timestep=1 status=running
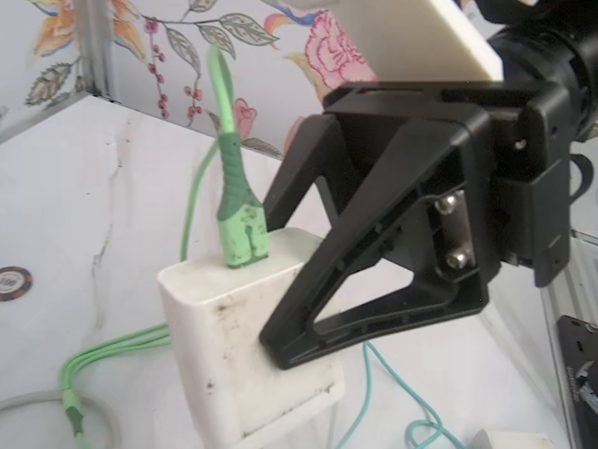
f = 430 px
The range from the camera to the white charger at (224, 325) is four inches.
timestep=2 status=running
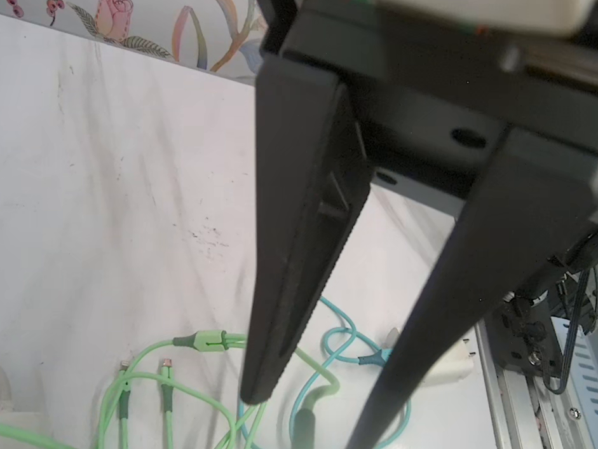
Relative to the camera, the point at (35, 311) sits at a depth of thirteen inches.
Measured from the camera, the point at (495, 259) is three inches away.
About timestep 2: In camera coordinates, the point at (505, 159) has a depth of three inches.
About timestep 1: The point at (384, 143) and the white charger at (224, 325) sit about three inches from each other.
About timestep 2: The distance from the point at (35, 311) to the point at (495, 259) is thirteen inches.
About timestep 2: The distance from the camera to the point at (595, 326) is seventeen inches.
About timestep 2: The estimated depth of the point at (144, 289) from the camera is fourteen inches.
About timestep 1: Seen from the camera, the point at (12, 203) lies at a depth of nineteen inches.
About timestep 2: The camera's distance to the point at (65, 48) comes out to twenty-two inches.
